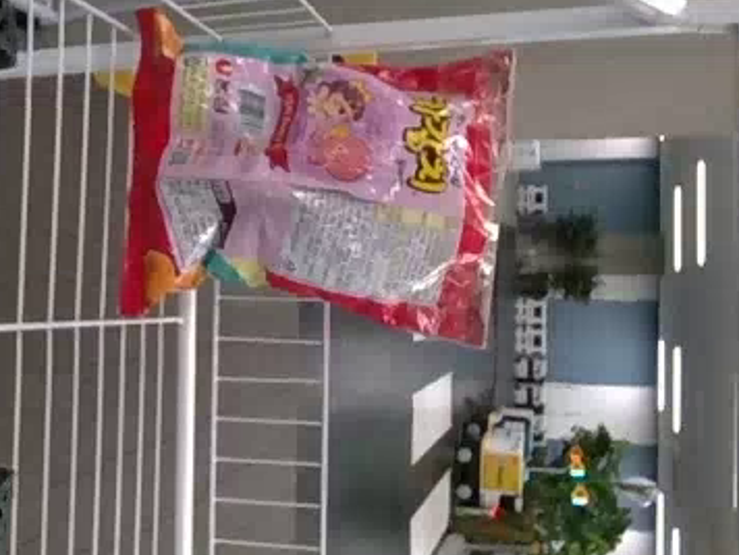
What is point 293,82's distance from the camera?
0.46m

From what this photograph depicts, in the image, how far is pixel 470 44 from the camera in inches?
20.22

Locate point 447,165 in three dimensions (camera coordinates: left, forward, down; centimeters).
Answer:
(-4.4, 46.8, -6.4)

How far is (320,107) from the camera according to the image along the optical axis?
456mm

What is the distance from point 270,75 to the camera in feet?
1.52

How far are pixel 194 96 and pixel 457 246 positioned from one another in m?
0.17

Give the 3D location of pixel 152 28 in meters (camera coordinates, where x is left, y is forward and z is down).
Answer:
(0.123, 0.457, -0.142)

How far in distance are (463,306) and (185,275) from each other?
6.45 inches

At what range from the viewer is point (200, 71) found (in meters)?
0.45

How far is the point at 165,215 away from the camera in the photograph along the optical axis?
1.467 ft

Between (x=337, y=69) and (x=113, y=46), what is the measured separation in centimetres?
16.4

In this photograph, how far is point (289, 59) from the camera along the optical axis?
47.1cm

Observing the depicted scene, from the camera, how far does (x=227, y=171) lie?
44.1 centimetres

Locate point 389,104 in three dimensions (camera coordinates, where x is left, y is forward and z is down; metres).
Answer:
(-0.011, 0.464, -0.098)

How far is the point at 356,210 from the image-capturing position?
449mm

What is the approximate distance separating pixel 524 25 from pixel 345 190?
154 mm
